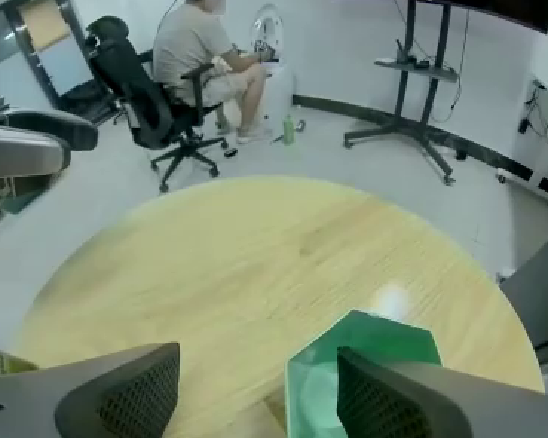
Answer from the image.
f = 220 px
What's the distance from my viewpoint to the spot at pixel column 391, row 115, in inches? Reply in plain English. Seen from the camera, the spot at pixel column 391, row 115 lies at a depth of 107.3 inches.
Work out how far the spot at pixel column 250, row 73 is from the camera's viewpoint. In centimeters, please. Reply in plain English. The spot at pixel column 250, row 73 has a depth from the camera of 217.9 centimeters.
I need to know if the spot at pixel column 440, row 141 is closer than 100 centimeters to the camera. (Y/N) N
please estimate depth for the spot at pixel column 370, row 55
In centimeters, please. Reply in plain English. The camera is separated from the spot at pixel column 370, row 55 by 240.0 centimeters.
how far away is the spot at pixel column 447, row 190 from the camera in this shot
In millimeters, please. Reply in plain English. The spot at pixel column 447, row 190 appears at a camera distance of 1956 millimeters.
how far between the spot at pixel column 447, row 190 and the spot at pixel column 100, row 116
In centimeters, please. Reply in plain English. The Euclidean distance from the spot at pixel column 447, row 190 to the spot at pixel column 100, row 116 measures 828.8 centimeters.
